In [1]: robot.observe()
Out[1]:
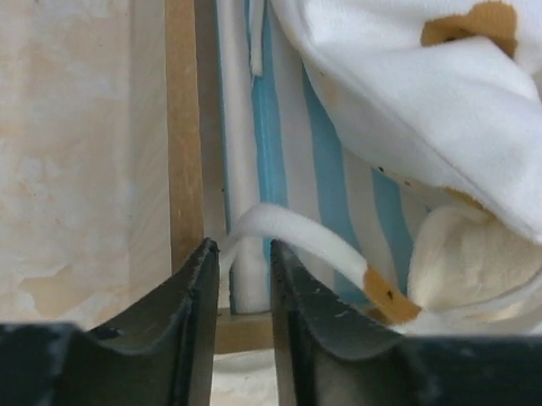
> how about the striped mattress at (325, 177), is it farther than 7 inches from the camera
yes
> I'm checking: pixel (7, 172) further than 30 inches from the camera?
no
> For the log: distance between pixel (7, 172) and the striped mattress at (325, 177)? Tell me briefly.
The distance is about 7.7 inches.
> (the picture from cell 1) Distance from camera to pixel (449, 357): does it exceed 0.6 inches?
yes
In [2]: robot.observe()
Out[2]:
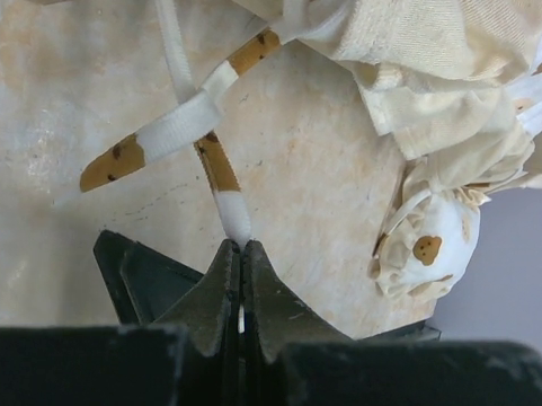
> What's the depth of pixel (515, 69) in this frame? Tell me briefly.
About 6.7 inches from the camera.
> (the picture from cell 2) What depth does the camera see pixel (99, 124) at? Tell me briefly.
That's 9.2 inches.
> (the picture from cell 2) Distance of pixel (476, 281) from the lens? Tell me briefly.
I'd estimate 32.0 inches.
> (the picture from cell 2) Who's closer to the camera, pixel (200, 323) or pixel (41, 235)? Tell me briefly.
Pixel (200, 323) is nearer.
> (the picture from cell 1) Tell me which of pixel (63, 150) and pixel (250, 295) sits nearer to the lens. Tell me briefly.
Pixel (250, 295) is closer to the camera.
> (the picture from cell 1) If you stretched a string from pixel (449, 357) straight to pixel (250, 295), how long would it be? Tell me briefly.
Around 6.7 inches.
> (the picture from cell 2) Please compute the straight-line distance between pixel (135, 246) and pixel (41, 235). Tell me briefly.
They're about 3.5 inches apart.
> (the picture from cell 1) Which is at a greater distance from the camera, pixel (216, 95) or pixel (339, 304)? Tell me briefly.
pixel (216, 95)
